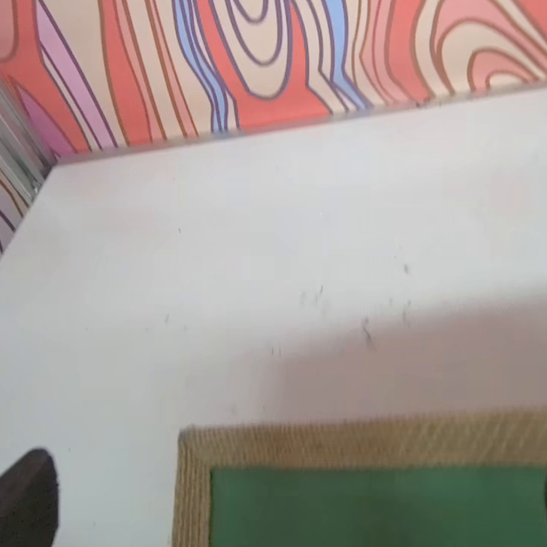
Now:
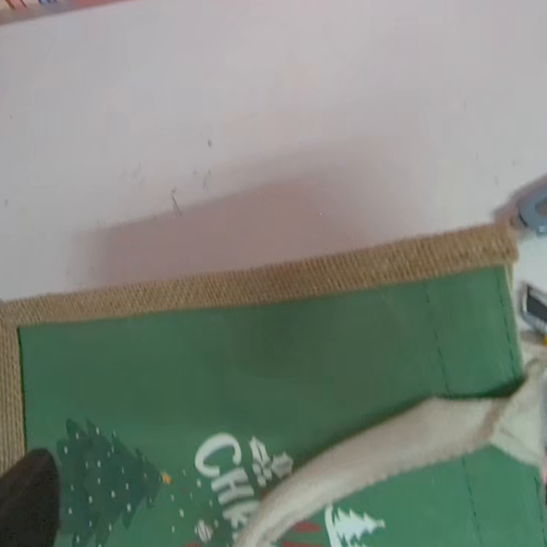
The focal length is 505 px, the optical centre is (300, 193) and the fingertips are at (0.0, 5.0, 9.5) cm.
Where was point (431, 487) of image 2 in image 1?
out of view
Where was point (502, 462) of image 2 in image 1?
out of view
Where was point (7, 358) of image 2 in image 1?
[192, 514]
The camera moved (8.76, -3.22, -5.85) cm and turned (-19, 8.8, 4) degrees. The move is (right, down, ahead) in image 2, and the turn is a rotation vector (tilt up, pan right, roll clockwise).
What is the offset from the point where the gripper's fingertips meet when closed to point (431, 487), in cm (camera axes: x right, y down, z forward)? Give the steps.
Match in image 1: out of view, so can't triangulate
Estimated depth ≈ 19.1 cm
Right of the camera ≈ 4.9 cm
Down from the camera ≈ 10.5 cm
From the fingertips = (right, down, depth) - fingertips = (4.9, 10.5, 19.1) - (0.0, 5.0, 9.5) = (4.9, 5.5, 9.6) cm
Is that point where the fingertips would close? no
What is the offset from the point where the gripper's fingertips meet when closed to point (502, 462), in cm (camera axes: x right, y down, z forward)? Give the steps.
Match in image 1: out of view, so can't triangulate
Estimated depth ≈ 18.7 cm
Right of the camera ≈ 7.5 cm
Down from the camera ≈ 9.4 cm
From the fingertips = (right, down, depth) - fingertips = (7.5, 9.4, 18.7) - (0.0, 5.0, 9.5) = (7.5, 4.4, 9.2) cm
Is that point where the fingertips would close? no
